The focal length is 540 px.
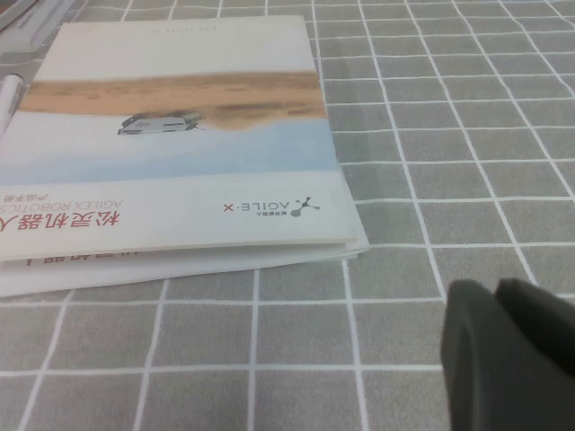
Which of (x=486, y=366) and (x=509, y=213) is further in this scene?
(x=509, y=213)

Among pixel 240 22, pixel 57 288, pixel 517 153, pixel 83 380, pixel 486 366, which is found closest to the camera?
pixel 486 366

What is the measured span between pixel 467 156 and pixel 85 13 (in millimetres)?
412

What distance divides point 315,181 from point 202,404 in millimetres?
140

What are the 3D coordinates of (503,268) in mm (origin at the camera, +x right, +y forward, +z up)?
(118, 290, -25)

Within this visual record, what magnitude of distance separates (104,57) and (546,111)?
1.124ft

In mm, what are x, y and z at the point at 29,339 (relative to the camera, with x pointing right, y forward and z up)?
(-122, 265, -57)

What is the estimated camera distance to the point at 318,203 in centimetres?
30.1

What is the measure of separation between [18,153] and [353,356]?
242mm

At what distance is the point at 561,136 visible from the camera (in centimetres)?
37.9

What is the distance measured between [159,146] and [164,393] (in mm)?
163

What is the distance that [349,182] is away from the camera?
347 millimetres

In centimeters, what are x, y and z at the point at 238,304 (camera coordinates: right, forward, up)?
(-2.1, 27.6, -4.3)

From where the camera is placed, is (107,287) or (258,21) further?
(258,21)

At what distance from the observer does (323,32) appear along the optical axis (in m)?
0.511

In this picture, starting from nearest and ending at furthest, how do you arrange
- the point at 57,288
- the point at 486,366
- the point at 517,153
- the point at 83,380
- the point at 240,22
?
the point at 486,366 < the point at 83,380 < the point at 57,288 < the point at 517,153 < the point at 240,22

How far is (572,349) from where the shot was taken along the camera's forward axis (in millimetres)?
87

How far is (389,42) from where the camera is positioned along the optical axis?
1.617ft

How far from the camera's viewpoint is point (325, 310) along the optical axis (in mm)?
272

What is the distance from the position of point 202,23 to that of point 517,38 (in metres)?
0.281

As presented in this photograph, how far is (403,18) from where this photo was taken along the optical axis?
0.530 meters

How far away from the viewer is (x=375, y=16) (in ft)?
1.752
